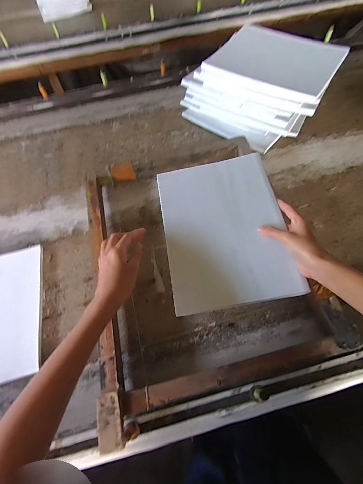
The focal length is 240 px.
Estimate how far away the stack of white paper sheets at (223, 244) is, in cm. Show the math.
Edges: (217, 161), (243, 304)
Physical size ≈ 25.6 cm
Size in the image = √((243 - 217)² + (304 - 161)²) = 145 px
Distance from the camera = focal length × physical size / size in the image = 240 × 25.6 / 145 = 42.4 cm
